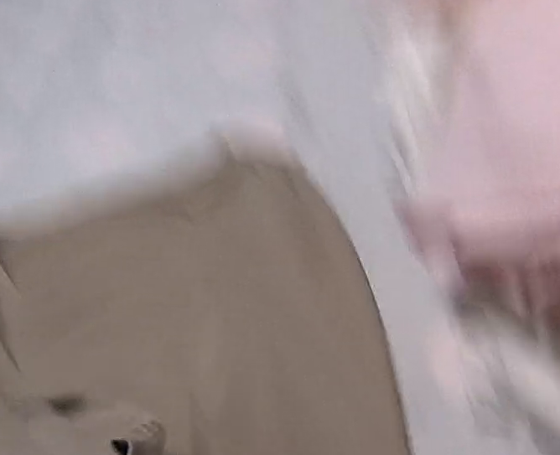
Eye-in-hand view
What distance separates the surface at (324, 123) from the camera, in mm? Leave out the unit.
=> 553
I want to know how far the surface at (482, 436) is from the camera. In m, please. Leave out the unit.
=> 0.338
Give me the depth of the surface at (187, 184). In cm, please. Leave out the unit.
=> 55.5
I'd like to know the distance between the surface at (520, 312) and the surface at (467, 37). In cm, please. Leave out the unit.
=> 16.0
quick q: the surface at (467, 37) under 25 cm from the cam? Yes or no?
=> no
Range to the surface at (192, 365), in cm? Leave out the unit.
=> 42.1
